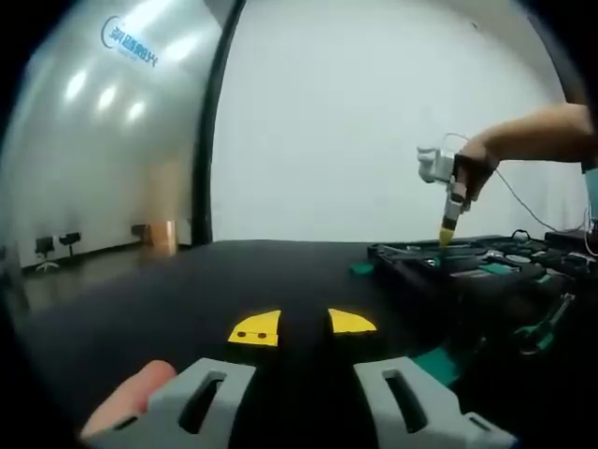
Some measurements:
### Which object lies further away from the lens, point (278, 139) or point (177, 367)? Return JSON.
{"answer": "point (278, 139)"}

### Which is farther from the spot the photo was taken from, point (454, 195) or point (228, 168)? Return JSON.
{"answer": "point (228, 168)"}

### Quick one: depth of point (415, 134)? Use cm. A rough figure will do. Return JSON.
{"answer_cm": 57}

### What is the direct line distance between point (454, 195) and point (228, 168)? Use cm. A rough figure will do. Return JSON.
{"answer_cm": 65}

